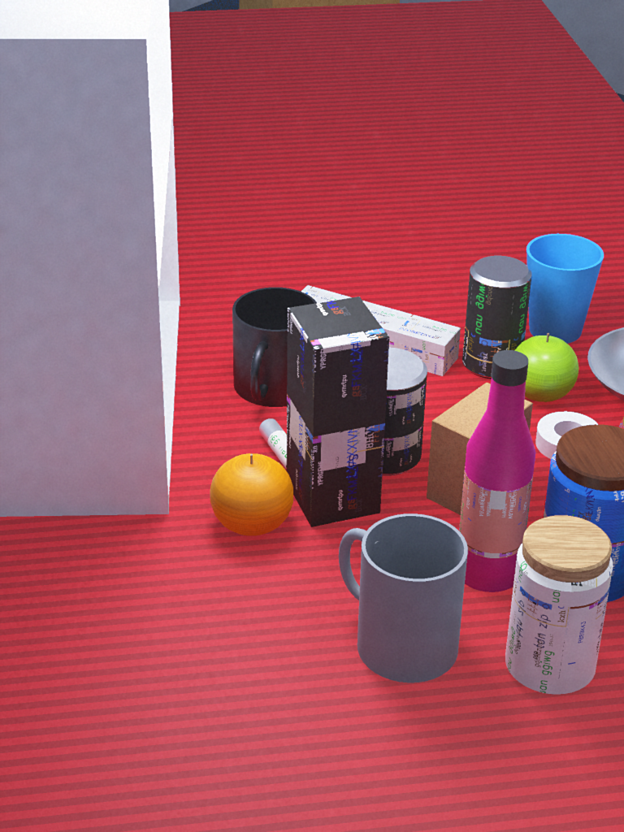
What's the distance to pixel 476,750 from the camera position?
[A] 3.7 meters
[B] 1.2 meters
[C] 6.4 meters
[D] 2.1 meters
[B] 1.2 meters
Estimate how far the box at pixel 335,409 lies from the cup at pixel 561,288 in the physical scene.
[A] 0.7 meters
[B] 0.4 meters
[B] 0.4 meters
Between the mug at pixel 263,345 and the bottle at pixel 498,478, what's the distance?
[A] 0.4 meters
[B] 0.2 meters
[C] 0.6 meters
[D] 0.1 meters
[A] 0.4 meters
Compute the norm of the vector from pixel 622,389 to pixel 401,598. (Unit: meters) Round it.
0.5 meters.
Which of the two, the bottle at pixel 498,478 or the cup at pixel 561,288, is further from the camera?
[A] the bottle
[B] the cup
[B] the cup
